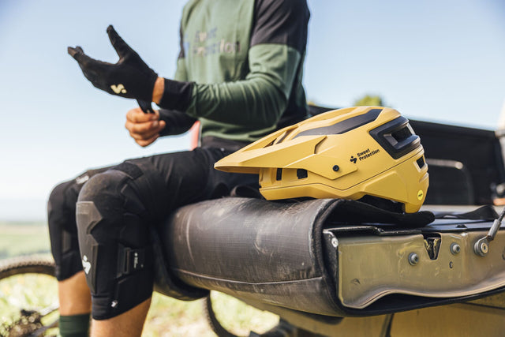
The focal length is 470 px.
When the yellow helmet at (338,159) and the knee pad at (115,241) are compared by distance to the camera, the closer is the yellow helmet.
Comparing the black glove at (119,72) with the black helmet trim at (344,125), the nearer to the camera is the black helmet trim.
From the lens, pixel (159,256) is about 36.2 inches away.
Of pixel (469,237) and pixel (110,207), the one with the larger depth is pixel (110,207).
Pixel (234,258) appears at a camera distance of 28.8 inches.
